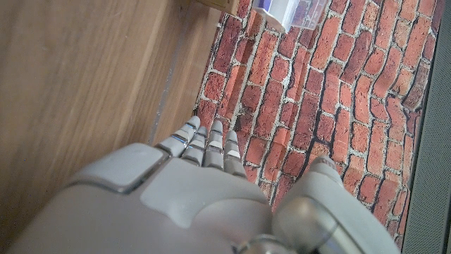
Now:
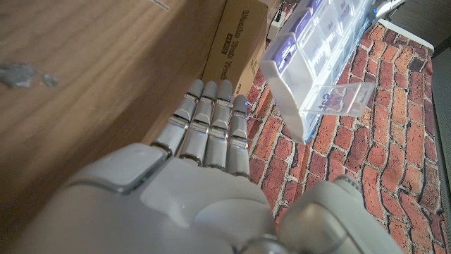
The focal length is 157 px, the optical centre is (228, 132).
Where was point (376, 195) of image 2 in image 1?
[366, 103]
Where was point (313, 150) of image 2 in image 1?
[310, 67]
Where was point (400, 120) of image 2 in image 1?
[408, 16]
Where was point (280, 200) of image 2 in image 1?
[277, 122]
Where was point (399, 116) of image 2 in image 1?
[408, 11]
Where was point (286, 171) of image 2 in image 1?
[282, 94]
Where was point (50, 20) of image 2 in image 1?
out of view
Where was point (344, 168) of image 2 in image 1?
[340, 81]
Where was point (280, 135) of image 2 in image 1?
[275, 54]
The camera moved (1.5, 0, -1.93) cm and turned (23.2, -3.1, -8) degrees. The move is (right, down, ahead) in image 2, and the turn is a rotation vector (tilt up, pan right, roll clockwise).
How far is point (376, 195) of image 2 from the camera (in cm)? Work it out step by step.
In image 1: (366, 103)
Lens distortion: small, but non-square pixels can throw off triangulation
Estimated depth ≈ 56.6 cm
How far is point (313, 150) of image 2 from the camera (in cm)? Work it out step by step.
In image 1: (310, 67)
Lens distortion: small, but non-square pixels can throw off triangulation
Estimated depth ≈ 61.6 cm
